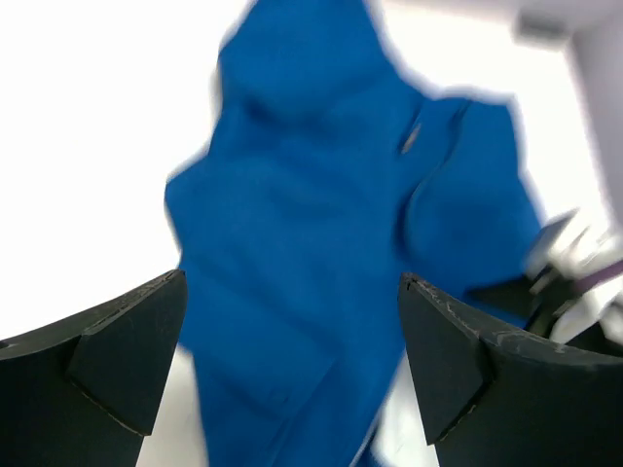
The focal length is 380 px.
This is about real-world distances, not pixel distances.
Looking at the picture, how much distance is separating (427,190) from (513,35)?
14.71 inches

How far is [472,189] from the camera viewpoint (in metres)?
0.410

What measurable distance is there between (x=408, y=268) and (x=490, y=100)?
23.6 cm

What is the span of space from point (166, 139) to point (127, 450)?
317 millimetres

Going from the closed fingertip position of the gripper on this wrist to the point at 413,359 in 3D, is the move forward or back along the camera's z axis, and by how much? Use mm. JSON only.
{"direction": "back", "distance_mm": 22}

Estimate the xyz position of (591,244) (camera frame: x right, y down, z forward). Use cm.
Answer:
(18.1, 0.5, 23.8)

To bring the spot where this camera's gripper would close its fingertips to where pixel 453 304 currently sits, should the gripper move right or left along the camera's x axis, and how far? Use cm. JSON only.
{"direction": "right", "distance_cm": 4.7}

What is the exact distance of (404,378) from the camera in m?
0.342

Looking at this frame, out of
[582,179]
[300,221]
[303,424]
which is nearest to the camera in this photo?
[303,424]

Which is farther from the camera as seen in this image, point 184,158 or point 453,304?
point 184,158

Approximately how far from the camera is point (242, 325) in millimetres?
325

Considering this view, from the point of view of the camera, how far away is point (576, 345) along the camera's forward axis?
0.858ft

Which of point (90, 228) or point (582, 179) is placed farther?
point (582, 179)

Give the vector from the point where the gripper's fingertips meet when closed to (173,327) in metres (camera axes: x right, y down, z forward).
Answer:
(-0.042, 0.016, -0.012)

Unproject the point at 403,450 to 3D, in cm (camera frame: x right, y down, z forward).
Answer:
(8.9, 19.1, 33.8)

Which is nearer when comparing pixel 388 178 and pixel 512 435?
pixel 512 435

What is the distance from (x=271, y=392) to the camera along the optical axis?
31.6 centimetres

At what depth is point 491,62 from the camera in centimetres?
55.1

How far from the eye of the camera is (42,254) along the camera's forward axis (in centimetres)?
31.5

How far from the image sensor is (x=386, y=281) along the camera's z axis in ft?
1.175

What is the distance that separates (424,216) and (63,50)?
38.2cm

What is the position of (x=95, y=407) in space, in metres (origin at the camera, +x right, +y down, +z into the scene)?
(-0.048, 0.039, 0.087)

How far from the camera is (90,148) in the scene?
34.2 cm

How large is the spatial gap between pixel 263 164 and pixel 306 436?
0.232 metres

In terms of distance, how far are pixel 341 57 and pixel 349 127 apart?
0.070 meters

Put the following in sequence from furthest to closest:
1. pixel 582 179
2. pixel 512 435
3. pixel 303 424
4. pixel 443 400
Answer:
pixel 582 179, pixel 303 424, pixel 443 400, pixel 512 435

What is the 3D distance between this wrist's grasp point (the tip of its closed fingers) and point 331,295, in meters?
0.195
